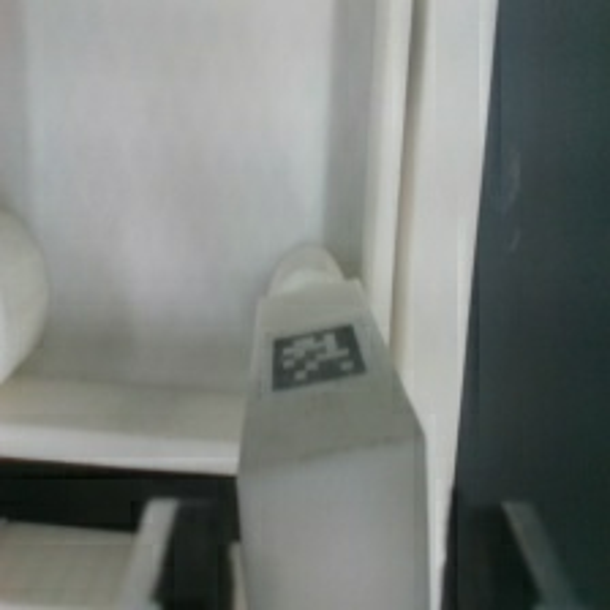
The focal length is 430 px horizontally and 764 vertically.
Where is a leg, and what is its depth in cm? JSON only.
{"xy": [322, 382], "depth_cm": 8.1}
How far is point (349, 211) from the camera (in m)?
0.16
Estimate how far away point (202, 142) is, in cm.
15.4
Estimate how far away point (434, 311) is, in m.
0.14
